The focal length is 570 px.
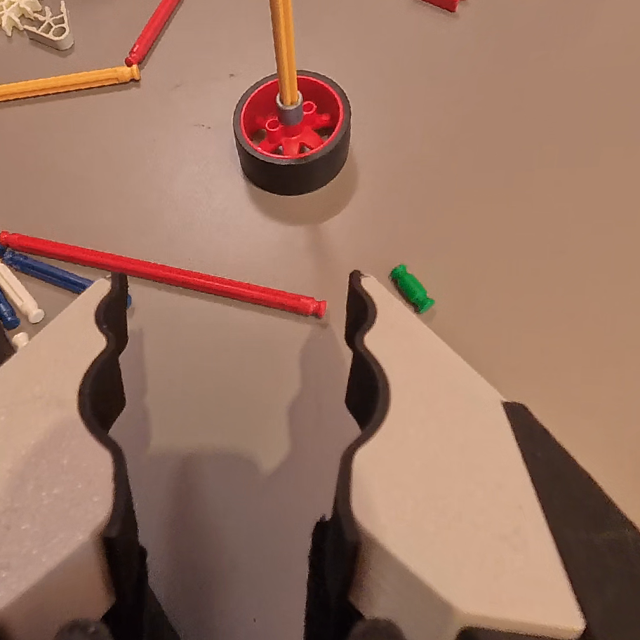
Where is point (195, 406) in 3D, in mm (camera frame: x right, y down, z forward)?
(-44, 30, 187)

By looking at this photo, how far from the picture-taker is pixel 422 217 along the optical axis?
0.21m

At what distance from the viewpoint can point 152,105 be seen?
234 mm

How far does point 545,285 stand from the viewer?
0.667 ft

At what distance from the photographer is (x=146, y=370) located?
192mm

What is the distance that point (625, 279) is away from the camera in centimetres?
20.4

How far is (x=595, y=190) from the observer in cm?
21.7

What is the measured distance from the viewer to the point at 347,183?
21.9 cm

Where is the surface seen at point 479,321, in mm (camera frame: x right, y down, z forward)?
(50, 1, 199)

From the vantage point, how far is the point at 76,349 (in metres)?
0.10
